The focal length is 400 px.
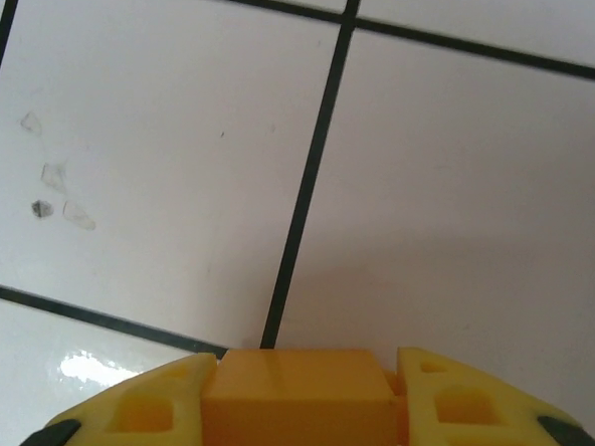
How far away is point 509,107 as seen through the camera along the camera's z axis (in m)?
0.11

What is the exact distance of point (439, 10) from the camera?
0.11 meters

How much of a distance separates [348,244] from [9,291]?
3.93 inches

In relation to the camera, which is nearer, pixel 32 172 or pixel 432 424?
pixel 432 424

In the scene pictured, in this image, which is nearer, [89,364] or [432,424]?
[432,424]

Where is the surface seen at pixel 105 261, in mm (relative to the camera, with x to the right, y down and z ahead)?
(-56, 11, 113)

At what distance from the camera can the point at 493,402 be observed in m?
0.07

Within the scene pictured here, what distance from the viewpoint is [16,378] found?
0.11 metres

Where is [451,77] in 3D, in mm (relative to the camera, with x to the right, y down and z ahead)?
(43, -41, 111)

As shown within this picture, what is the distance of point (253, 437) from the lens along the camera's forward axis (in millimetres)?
72

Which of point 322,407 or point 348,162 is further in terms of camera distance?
point 348,162

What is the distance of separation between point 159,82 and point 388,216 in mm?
76

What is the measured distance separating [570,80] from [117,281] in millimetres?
139

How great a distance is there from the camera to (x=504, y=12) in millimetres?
112

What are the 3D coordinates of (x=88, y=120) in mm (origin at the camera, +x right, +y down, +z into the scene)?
(-61, -30, 116)

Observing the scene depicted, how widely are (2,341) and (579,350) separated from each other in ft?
0.53

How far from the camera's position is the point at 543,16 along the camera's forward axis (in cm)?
11.1

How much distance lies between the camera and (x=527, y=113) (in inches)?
4.33

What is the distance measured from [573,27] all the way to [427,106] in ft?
0.15

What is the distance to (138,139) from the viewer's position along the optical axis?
11.5 cm

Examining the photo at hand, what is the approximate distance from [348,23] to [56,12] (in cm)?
8.7
